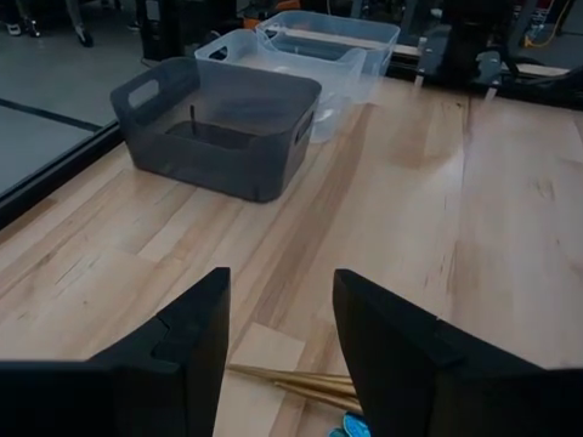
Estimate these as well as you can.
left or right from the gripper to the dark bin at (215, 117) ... Left
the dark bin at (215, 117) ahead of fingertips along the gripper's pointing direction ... 42.8 cm
